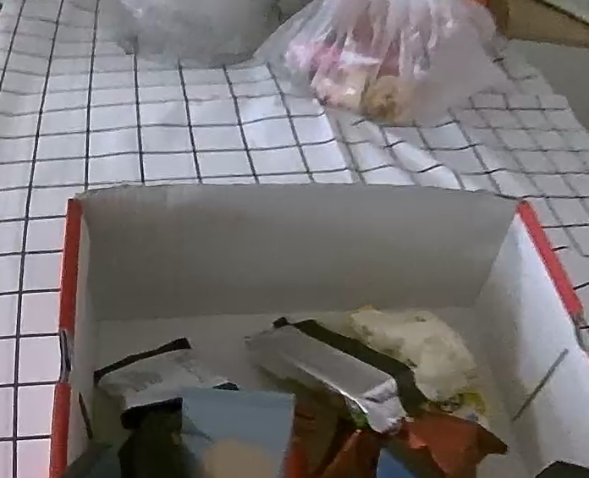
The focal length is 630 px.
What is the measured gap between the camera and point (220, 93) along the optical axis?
0.617 metres

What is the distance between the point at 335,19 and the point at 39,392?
0.426 meters

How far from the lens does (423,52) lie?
580 mm

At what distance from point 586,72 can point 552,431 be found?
745 mm

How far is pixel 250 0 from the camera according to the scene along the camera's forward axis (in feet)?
2.039

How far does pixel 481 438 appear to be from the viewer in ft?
1.097

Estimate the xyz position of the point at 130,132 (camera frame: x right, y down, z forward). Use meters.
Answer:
(-0.146, -0.098, 0.554)

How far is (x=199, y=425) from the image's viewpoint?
12.03 inches

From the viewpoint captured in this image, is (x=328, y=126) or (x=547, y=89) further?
(x=547, y=89)

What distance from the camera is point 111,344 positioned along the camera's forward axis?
0.389 metres

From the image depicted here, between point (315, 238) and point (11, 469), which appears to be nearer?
point (11, 469)

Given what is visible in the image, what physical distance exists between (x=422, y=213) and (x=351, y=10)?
0.276 m

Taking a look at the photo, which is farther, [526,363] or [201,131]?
[201,131]

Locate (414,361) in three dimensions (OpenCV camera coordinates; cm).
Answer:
(6.9, 6.9, 35.2)

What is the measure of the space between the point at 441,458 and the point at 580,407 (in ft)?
0.292

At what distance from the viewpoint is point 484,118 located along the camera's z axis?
66.5 cm

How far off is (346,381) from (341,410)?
0.71 inches

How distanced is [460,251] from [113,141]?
0.314 m

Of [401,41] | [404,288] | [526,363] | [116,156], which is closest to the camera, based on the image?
[526,363]

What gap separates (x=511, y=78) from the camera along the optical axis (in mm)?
746

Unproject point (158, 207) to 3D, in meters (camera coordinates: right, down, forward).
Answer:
(-0.075, -0.018, 0.349)

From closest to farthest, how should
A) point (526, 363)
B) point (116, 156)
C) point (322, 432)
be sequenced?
point (322, 432), point (526, 363), point (116, 156)

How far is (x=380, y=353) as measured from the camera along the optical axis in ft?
1.144
